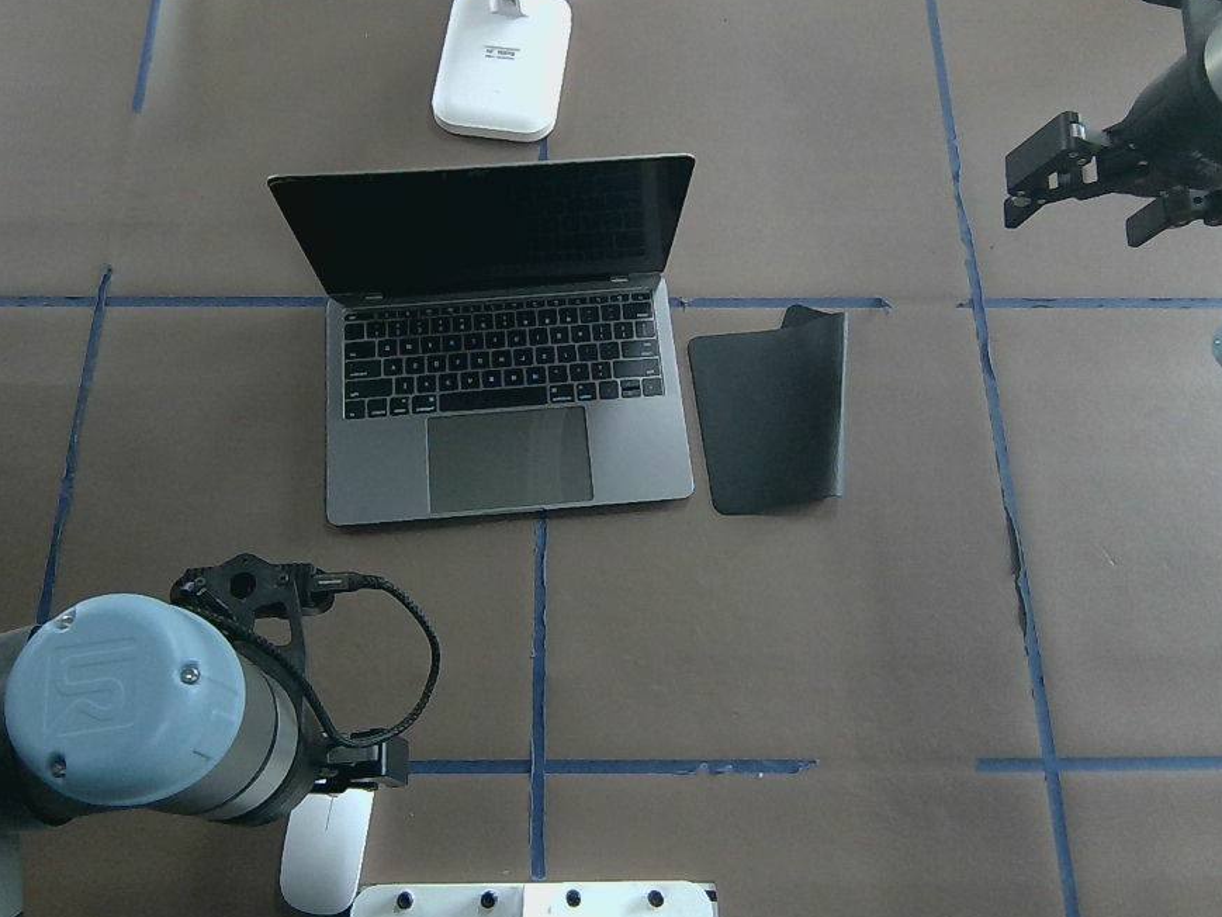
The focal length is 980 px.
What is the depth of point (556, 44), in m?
0.977
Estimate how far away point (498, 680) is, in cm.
78.3
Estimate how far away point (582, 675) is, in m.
0.784
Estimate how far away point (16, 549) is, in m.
0.815
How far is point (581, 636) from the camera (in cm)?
79.2
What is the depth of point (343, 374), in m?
0.861
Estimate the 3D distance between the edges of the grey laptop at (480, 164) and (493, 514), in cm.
33.6
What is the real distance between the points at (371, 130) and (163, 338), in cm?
28.4
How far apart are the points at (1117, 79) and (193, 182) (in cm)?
91.8
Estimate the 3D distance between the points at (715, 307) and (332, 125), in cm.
41.6
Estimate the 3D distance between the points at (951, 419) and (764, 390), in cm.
16.5
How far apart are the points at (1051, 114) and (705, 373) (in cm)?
45.8
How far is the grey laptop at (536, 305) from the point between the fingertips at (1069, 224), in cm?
43.0
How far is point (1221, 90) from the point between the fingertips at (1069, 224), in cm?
18.5
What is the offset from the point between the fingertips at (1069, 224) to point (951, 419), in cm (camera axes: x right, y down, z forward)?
-1.7, 13.7, 16.7
